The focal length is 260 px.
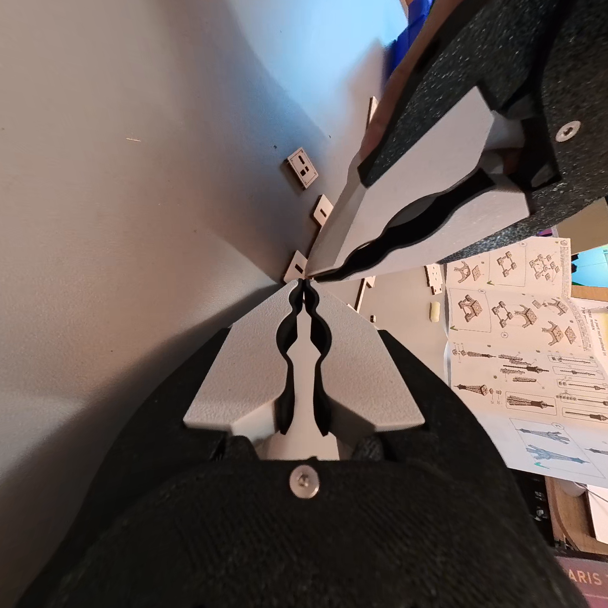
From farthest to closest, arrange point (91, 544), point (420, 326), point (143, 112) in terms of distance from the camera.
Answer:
point (420, 326) > point (143, 112) > point (91, 544)

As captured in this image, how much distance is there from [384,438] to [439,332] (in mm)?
316

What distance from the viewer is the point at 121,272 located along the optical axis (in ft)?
0.310

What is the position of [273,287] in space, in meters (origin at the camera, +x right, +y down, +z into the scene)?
(-0.017, -0.009, 0.146)

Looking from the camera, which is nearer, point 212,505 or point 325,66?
point 212,505

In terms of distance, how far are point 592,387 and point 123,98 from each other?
481 millimetres

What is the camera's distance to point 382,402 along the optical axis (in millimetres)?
69

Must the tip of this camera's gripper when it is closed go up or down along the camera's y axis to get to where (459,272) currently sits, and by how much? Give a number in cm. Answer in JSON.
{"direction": "up", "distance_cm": 3.4}

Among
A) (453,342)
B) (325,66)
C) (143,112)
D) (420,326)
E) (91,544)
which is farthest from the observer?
(453,342)

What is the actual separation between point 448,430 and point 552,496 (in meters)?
0.371

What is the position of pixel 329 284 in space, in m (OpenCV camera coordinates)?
(0.019, -0.014, 0.183)

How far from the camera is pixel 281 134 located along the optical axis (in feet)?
0.554

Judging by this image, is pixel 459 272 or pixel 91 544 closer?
pixel 91 544

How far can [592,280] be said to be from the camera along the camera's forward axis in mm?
3963

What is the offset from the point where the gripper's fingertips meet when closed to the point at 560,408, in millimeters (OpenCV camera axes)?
(293, 134, 139)

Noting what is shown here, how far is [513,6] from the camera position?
0.062 meters

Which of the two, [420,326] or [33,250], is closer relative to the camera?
[33,250]

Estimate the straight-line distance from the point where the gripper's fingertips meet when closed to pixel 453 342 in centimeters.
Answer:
29.3

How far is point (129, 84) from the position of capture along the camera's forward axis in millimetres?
105

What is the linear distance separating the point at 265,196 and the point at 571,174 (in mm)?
134

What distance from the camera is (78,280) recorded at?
3.36 inches

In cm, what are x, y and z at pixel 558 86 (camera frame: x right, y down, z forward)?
(7.1, -6.1, 7.1)

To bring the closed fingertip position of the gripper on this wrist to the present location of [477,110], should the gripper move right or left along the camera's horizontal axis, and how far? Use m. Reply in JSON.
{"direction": "right", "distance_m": 0.054}

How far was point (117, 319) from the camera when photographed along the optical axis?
3.59 inches

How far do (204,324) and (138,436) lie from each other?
2.26 inches

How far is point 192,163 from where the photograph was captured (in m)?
0.121
